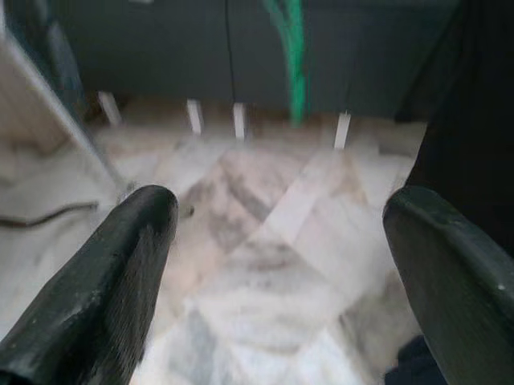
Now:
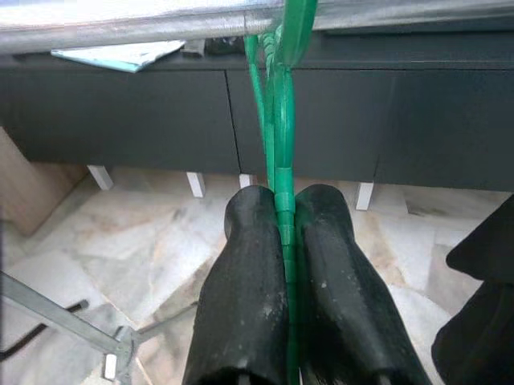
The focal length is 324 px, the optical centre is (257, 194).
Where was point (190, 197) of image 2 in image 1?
[190, 134]
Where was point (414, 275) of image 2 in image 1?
[375, 198]
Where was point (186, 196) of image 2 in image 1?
[187, 133]
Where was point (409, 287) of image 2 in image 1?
[370, 206]
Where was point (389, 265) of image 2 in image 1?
[355, 190]
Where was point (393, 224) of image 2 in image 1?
[364, 161]
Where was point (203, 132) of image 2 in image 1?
[205, 62]
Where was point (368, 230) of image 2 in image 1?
[342, 164]
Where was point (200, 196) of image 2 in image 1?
[199, 131]
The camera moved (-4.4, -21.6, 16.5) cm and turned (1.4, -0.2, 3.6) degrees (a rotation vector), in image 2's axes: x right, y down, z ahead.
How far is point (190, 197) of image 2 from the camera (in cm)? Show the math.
In image 1: (190, 134)
Lens distortion: small
Without the rotation = (190, 134) rotated by (-1.4, 0.2, -3.6) degrees = (188, 146)
Parallax in y = 146 − 197 = -51 px
Pixels from centre = 146 − 194 = -48 px
Depth = (focal length × move down − pixels from centre × move ahead) / parallax = (324 × (-21.6) − (-48) × 16.5) / (-51) = (-6998.4 − (-792)) / (-51) = -6206.4 / (-51) = 121.7 cm
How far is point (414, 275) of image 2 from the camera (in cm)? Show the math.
In image 1: (375, 198)
Lens distortion: small
Without the rotation = (375, 198) rotated by (-1.4, 0.2, -3.6) degrees = (377, 198)
Parallax in y = 198 − 275 = -77 px
Pixels from centre = 198 − 194 = 4 px
Depth = (focal length × move down − pixels from centre × move ahead) / parallax = (324 × (-21.6) − 4 × 16.5) / (-77) = (-6998.4 − 66) / (-77) = -7064.4 / (-77) = 91.7 cm
